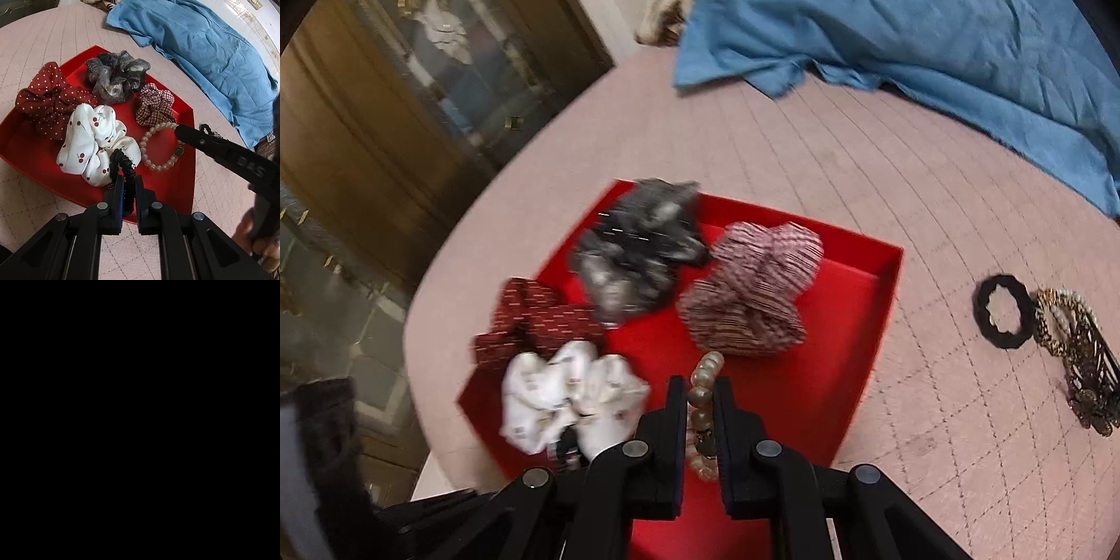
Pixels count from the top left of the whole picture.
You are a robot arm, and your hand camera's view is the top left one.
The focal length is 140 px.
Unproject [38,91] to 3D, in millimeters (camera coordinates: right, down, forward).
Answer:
(-92, -47, 92)

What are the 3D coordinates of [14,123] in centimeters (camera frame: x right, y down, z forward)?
(-12.7, -1.8, 9.2)

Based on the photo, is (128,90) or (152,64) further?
(152,64)

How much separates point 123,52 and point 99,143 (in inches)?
6.09

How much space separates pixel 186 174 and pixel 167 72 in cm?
31.4

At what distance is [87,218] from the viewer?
0.064 metres

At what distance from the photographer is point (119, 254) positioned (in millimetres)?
113

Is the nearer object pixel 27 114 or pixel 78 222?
pixel 78 222

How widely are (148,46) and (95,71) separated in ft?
1.214

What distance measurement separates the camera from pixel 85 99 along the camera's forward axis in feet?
0.445

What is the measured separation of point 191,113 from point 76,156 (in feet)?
0.780

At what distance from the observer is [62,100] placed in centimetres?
12.0

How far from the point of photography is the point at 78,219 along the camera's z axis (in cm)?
6.6

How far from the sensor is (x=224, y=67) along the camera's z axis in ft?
1.344

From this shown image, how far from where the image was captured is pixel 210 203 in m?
0.232

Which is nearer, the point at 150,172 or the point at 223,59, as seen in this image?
the point at 150,172

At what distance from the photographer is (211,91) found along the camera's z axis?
478 mm
